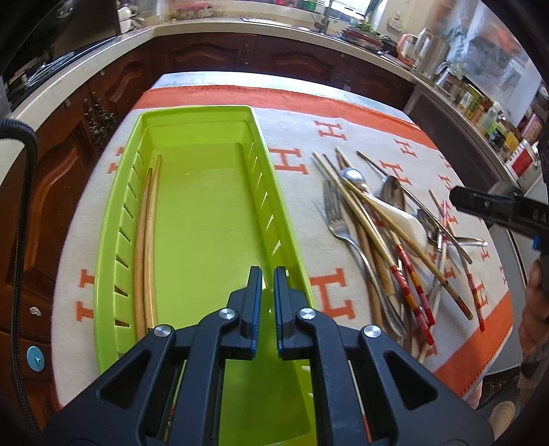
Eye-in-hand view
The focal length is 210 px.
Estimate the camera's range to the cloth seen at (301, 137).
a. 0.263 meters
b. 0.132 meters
a. 0.263 meters
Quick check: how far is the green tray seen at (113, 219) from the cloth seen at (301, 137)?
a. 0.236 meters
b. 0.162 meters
a. 0.236 meters
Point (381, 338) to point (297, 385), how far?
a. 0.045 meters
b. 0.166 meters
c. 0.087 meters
c. 0.087 meters
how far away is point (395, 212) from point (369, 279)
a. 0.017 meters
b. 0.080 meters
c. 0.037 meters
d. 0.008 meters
b. 0.080 meters
